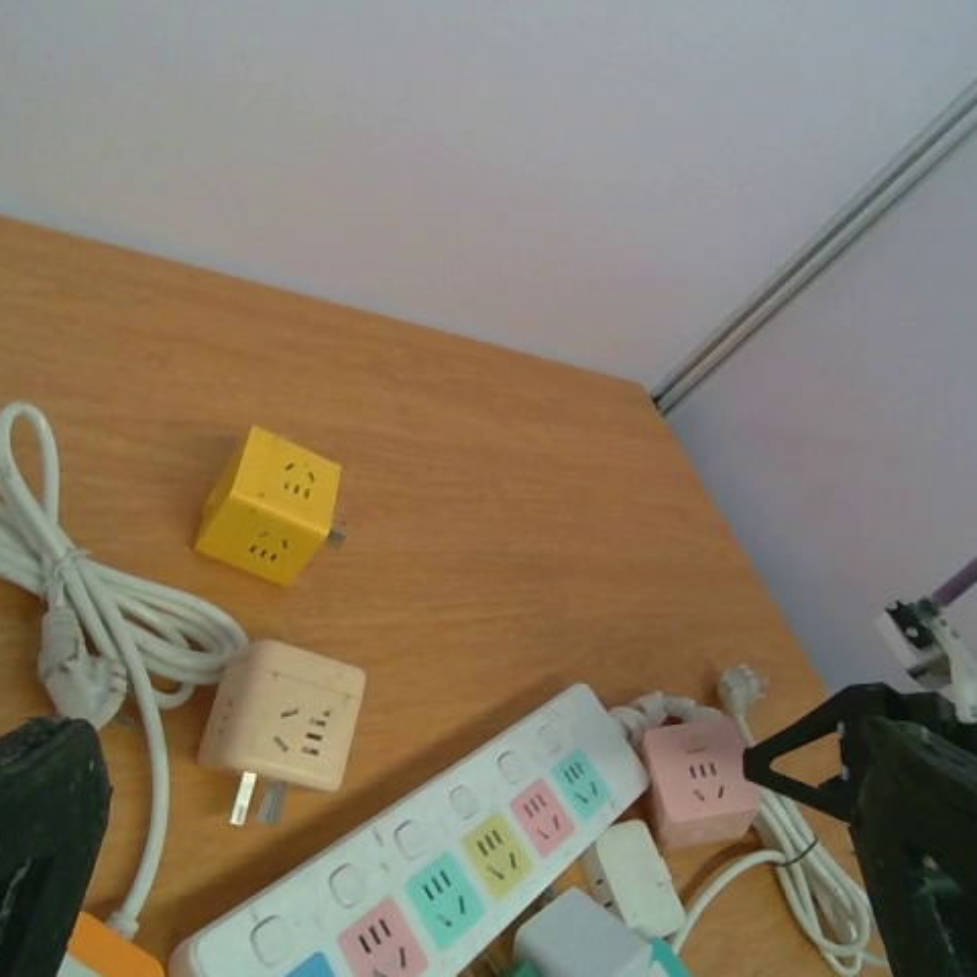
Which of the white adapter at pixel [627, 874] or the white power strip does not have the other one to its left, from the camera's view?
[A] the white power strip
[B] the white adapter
A
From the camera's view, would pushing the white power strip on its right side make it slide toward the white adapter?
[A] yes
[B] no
B
